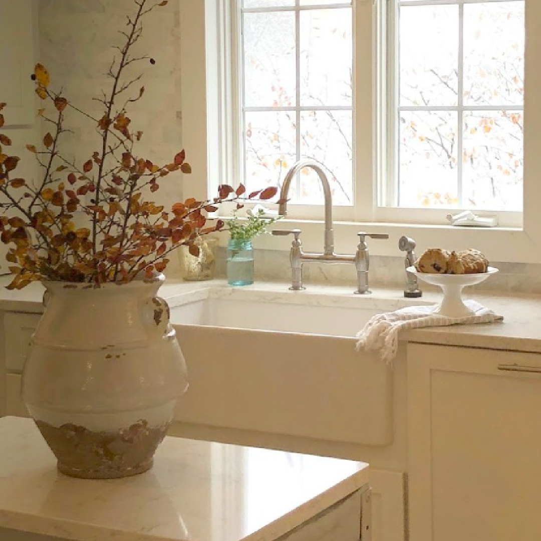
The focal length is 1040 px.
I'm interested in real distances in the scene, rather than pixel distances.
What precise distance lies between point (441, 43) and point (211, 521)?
2385mm

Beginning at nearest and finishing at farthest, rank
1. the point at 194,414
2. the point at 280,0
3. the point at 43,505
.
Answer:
the point at 43,505 → the point at 194,414 → the point at 280,0

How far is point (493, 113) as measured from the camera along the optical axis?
331 cm

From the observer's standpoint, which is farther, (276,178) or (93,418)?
(276,178)

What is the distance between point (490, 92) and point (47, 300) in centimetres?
215

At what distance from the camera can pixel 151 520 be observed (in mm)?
1326

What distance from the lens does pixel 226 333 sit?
2.95 meters

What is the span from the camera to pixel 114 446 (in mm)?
1463

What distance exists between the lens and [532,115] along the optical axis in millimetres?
3104

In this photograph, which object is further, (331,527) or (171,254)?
(171,254)

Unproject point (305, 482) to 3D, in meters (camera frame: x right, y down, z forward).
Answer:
(0.05, 0.30, 1.46)

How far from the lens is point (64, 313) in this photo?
1.46m

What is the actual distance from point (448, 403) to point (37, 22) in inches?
88.1

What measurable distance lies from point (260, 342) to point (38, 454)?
134 cm

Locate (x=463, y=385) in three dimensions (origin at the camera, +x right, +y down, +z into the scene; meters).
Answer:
(0.49, 0.29, 2.64)

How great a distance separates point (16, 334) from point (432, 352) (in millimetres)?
1352

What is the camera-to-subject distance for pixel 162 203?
12.3 ft

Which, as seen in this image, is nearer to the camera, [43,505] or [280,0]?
[43,505]

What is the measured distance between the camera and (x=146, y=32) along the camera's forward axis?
3732mm

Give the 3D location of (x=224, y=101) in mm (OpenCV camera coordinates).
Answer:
(-167, -608, 3738)

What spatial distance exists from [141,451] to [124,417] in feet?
0.24

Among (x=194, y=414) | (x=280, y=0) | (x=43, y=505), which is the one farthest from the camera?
(x=280, y=0)

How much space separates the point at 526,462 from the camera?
260cm
